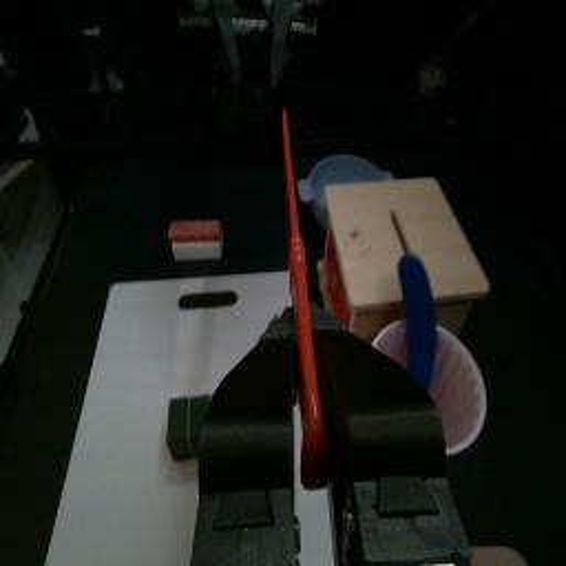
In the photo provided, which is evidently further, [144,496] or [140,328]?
[140,328]

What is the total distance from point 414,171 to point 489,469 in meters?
0.399

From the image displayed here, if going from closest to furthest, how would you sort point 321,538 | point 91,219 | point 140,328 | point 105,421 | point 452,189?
point 321,538 → point 105,421 → point 140,328 → point 91,219 → point 452,189

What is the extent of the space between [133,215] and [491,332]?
0.514 metres

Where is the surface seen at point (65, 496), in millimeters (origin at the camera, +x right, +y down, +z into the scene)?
(-203, 147, 316)

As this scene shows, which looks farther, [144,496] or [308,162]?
[308,162]

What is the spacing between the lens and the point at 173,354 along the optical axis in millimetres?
398

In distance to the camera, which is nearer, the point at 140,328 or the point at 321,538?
the point at 321,538

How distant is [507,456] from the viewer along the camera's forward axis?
14.02 inches

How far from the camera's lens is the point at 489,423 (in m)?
0.375

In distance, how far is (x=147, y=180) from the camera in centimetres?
56.6

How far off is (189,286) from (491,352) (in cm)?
38.6

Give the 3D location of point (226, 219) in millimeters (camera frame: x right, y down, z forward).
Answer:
(-89, -72, 524)

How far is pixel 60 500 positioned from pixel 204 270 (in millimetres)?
244

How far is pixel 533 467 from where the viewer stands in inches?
13.84

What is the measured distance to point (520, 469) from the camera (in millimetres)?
349

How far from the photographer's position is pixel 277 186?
0.572m

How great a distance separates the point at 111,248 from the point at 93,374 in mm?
155

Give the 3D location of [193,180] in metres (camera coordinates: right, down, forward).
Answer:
(-0.152, -0.128, 0.571)

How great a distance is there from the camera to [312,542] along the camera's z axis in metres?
0.305

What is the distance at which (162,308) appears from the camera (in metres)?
0.431

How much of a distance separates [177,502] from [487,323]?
1.311 ft

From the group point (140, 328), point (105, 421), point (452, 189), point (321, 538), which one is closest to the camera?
point (321, 538)
